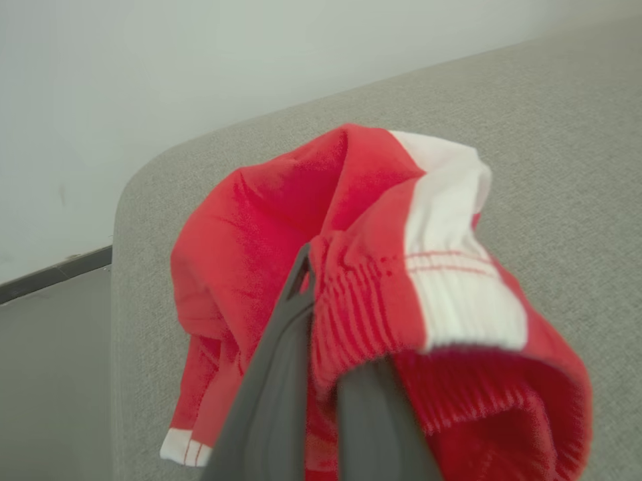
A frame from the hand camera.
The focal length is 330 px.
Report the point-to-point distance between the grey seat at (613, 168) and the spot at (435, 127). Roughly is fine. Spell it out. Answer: thirteen centimetres
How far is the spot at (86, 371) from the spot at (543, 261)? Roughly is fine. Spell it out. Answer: sixty-seven centimetres
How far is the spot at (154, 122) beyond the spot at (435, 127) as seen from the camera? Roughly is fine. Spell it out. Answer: twenty-six centimetres
